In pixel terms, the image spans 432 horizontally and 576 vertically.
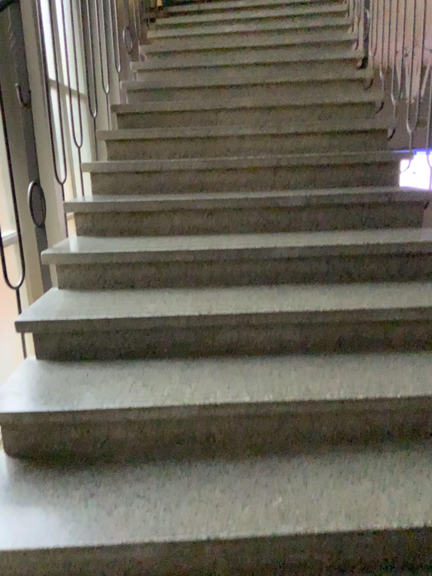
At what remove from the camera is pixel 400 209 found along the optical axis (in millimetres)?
2084

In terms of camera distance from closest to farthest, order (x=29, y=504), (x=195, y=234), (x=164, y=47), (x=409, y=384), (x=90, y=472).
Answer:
(x=29, y=504), (x=90, y=472), (x=409, y=384), (x=195, y=234), (x=164, y=47)

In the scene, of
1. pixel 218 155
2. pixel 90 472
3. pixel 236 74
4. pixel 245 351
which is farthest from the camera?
pixel 236 74

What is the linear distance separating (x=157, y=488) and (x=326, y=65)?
9.93 ft

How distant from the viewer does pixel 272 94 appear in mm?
3035

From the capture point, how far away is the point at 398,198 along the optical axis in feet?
6.85

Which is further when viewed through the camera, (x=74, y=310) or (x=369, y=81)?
(x=369, y=81)

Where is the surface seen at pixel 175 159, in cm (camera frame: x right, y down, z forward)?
(-20, -63, 245)

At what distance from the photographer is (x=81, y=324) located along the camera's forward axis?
1.56 m

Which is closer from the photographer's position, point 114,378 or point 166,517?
point 166,517

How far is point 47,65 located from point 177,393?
1937 millimetres

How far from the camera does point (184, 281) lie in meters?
1.86

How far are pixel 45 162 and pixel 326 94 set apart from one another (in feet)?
6.00

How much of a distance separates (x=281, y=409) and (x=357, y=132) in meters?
1.87

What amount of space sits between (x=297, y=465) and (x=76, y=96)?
80.8 inches

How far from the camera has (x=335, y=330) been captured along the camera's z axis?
5.21ft

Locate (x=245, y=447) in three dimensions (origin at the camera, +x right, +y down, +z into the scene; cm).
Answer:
(9, 48, 138)

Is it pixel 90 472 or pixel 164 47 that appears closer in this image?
pixel 90 472

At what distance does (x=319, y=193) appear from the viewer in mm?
2119

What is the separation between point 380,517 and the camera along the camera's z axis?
43.5 inches

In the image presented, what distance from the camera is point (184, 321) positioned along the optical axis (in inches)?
62.1

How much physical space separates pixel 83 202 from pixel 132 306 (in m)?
0.74

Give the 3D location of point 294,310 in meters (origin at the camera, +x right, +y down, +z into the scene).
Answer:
(0.27, 0.10, 1.61)
